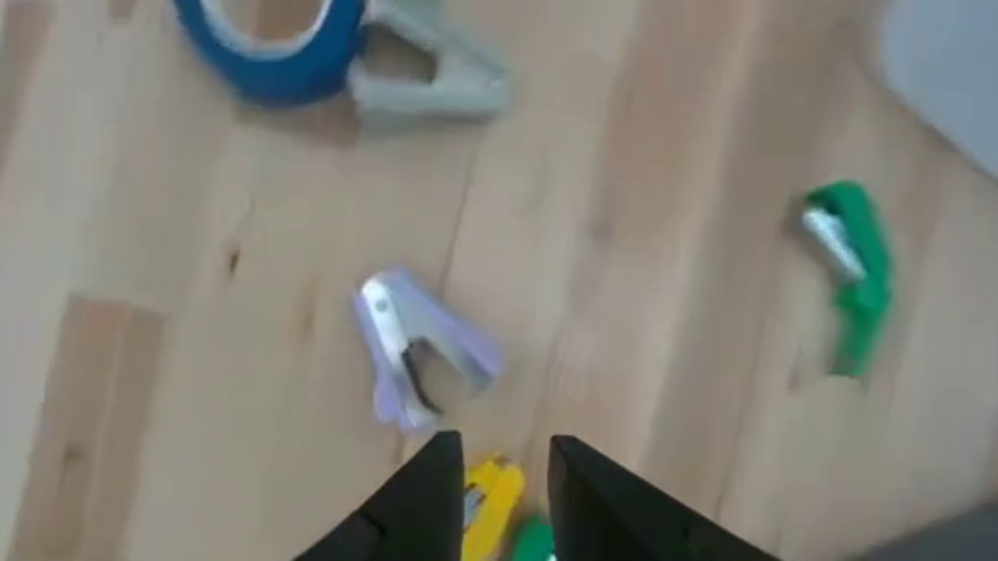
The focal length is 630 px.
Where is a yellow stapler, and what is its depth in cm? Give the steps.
Pixel: (496, 476)
Edge pixels: (491, 555), (495, 456)
Size in pixels = √((495 − 491)² + (555 − 456)²) = 99 px
Actual size ≈ 3.5 cm
Distance = focal length × actual size ÷ size in pixels = 630 × 3.5 ÷ 99 = 22.3 cm
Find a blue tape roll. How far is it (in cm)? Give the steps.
Pixel: (285, 74)
Edge pixels: (204, 54), (356, 54)
Size in pixels = 356 − 204 = 152 px
Actual size ≈ 5.1 cm
Distance = focal length × actual size ÷ size in pixels = 630 × 5.1 ÷ 152 = 21.1 cm
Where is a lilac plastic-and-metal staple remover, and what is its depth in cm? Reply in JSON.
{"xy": [405, 320], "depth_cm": 22.7}
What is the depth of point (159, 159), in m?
0.231
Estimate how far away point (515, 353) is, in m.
0.236
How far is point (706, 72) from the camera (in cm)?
23.5
